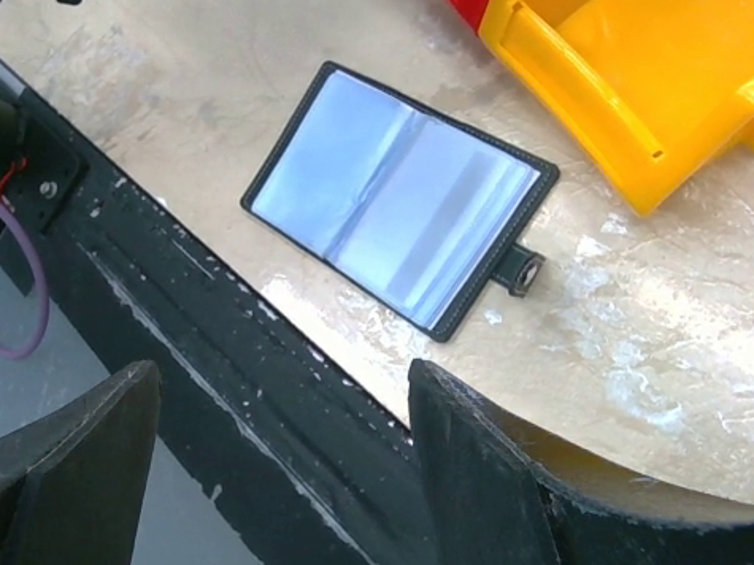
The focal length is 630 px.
**Question:** Where does the yellow bin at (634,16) sit laterally compared with the fingertips? (in m)
**Answer:** right by 0.164

**Question:** Tool tip moves 0.1 m along its heading. Still short of the yellow bin afterwards? True or false?
**Answer:** True.

